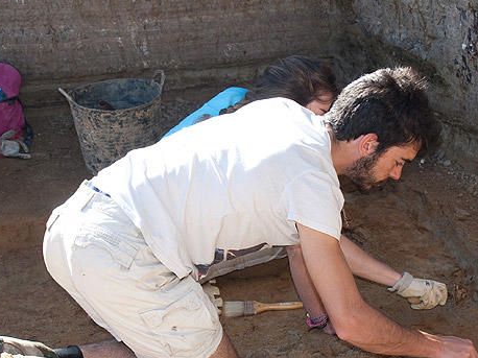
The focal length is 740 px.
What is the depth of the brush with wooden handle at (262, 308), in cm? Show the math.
Endpoints: (221, 308), (301, 308)
Real span ≈ 35.4 cm
Span in the image = 301 − 221 = 80 px
Depth = focal length × real span / span in the image = 740 × 35.4 / 80 = 327.4 cm
